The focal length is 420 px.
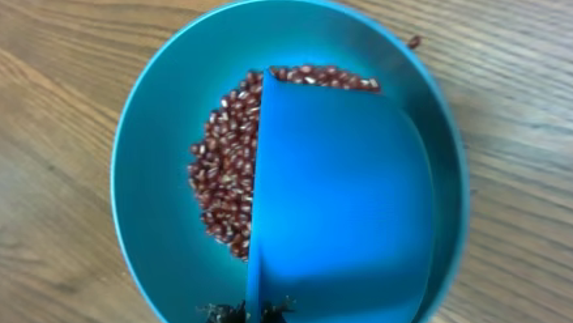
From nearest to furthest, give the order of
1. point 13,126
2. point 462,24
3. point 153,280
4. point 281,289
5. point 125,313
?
point 281,289 → point 153,280 → point 462,24 → point 125,313 → point 13,126

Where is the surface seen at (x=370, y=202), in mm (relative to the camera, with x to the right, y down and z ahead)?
(21, 10, 108)

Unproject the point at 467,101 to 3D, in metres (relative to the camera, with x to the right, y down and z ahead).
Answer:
(0.100, -0.033, 0.243)

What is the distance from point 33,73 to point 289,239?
1.224ft

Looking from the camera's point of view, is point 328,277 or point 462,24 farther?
point 462,24

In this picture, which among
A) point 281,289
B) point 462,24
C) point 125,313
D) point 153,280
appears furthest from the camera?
point 125,313

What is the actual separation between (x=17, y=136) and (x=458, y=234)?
15.65 inches

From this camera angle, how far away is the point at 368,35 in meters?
0.17

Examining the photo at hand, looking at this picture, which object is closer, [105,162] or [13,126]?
[105,162]

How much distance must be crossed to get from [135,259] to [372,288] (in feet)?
0.47

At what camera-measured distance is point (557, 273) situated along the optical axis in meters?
0.23

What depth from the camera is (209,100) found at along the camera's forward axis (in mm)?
239

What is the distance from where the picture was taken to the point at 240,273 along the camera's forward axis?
0.796ft

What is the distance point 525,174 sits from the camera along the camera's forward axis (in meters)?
0.23

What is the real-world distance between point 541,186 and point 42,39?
0.40 m

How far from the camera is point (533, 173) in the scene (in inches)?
9.14

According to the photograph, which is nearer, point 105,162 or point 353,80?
point 353,80

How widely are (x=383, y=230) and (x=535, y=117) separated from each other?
168mm

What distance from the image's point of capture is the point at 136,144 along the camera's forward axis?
0.22 metres

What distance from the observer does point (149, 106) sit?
21.3 cm

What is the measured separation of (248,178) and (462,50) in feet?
0.45

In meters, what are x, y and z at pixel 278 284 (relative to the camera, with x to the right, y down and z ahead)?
(-0.002, 0.029, 0.100)

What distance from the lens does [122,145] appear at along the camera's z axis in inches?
8.26
